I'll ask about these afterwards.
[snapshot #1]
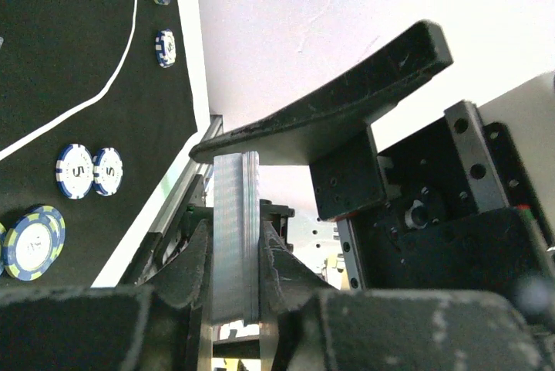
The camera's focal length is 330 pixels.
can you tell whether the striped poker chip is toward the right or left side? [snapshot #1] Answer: left
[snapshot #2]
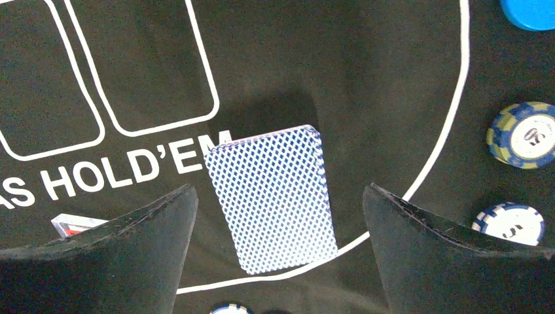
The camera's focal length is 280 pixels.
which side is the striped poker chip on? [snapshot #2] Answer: right
